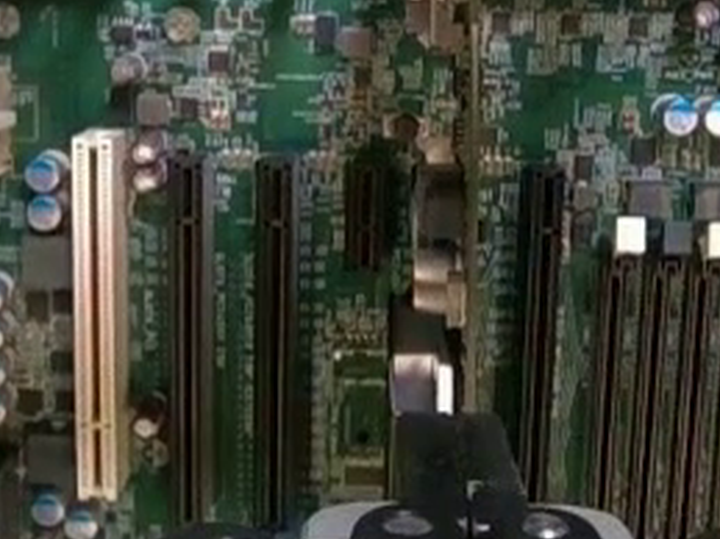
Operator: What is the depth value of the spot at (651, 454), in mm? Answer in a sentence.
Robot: In this image, the depth of the spot at (651, 454) is roughly 268 millimeters.
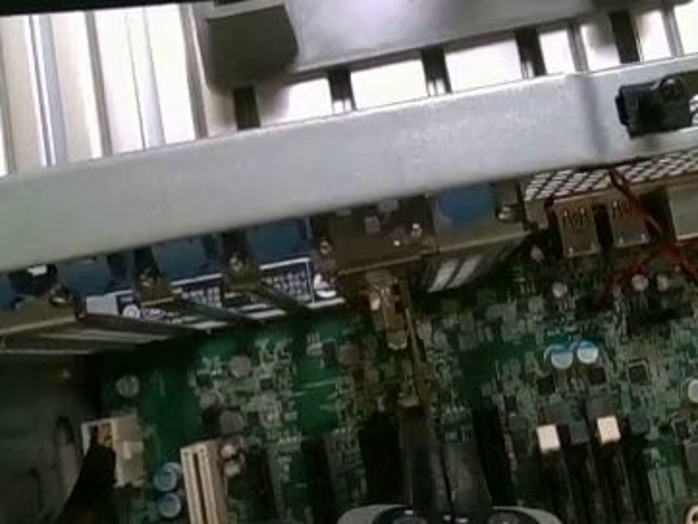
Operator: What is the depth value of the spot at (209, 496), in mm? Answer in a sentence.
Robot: In this image, the depth of the spot at (209, 496) is roughly 261 millimeters.
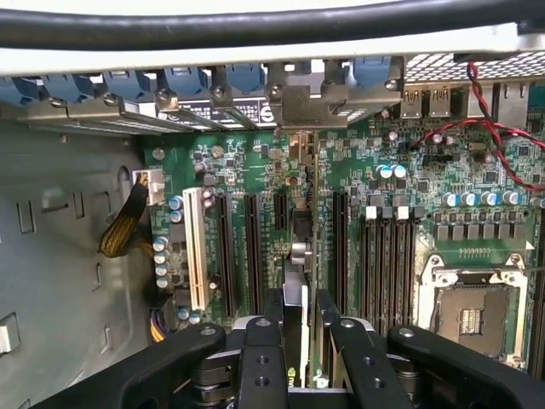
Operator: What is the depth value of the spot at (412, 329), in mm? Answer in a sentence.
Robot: In this image, the depth of the spot at (412, 329) is roughly 106 millimeters.
